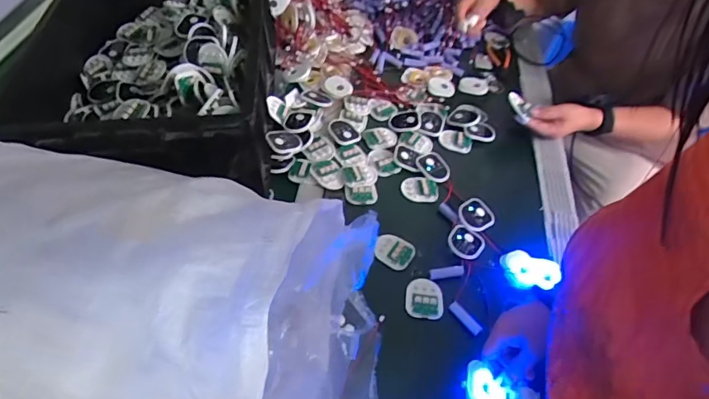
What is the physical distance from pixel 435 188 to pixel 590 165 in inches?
17.76

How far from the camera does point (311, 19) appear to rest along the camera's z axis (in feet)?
3.178

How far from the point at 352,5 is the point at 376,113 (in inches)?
13.86

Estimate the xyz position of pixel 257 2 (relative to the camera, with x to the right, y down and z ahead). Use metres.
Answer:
(-0.177, -0.358, 0.850)

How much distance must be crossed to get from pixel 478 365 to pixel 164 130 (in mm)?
490

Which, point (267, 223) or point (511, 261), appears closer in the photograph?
point (267, 223)

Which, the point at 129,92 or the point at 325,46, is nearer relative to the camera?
the point at 129,92

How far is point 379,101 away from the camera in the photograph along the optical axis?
2.940 feet

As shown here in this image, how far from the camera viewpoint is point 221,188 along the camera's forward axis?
0.500 meters

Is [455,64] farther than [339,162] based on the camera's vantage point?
Yes

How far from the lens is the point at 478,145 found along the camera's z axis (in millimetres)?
864

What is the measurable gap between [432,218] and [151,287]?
0.466 meters

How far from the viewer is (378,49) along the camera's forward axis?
0.990 m

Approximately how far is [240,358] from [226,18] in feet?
1.959

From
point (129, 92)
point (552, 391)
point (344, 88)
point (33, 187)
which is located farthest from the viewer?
point (344, 88)

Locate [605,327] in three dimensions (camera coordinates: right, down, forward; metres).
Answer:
(0.168, 0.085, 0.312)

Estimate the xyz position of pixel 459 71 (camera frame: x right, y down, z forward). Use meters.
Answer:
(0.228, -0.276, 1.008)

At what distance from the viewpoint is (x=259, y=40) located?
85.4cm

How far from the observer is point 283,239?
42.7 centimetres

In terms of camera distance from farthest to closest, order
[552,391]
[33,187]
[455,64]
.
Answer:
[455,64] → [33,187] → [552,391]

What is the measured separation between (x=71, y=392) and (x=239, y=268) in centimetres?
16.5

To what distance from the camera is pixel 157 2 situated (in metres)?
0.912

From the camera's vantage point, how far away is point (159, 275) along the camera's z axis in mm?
392
